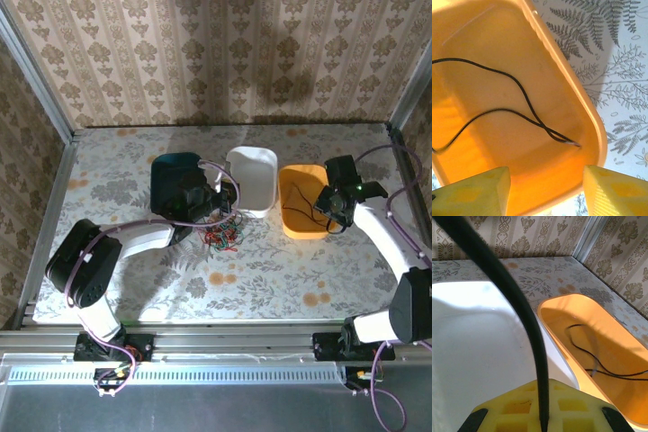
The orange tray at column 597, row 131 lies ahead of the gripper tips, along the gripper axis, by 52 millimetres.
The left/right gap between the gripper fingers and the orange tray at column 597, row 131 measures 43 millimetres to the right.
